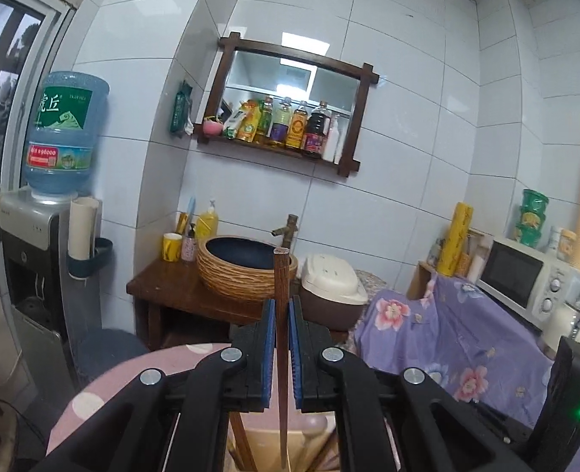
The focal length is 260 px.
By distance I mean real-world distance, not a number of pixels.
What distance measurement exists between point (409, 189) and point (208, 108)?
1.055 m

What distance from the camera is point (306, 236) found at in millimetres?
1248

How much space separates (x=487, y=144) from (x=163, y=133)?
5.179ft

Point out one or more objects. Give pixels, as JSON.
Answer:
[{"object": "brown chopstick", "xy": [282, 335]}]

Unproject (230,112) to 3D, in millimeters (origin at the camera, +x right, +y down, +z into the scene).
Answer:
(-274, -575, 1101)

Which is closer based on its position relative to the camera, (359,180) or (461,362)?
(461,362)

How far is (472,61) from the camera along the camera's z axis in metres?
1.049

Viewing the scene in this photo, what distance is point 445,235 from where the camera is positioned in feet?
4.253

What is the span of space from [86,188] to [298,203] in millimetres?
903

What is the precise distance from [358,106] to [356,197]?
17.25 inches

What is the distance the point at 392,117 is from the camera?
1.133m

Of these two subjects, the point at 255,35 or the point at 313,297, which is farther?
the point at 255,35

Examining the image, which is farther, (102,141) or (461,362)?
(461,362)

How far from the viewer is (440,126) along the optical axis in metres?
1.151

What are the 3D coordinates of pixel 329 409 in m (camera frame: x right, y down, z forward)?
(0.013, 0.054, 0.068)

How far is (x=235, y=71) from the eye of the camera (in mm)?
1052

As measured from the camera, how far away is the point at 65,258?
0.574m

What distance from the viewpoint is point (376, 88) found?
1.095 meters
